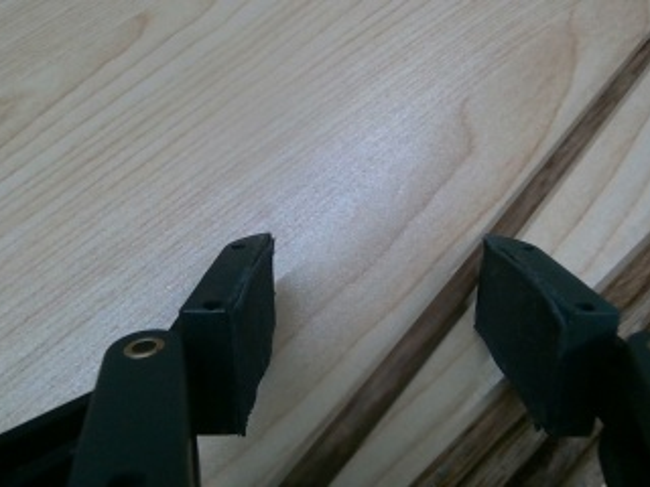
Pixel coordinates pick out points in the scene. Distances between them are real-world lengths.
As the crow flies, the spot at pixel (x=500, y=360) to the spot at pixel (x=559, y=305) is 2.5 centimeters.
As the crow flies, the spot at pixel (x=500, y=207) to the spot at pixel (x=498, y=61) is 5.1 centimeters.
As the crow flies, the spot at pixel (x=295, y=163) to the spot at pixel (x=644, y=358) is 9.1 centimeters.
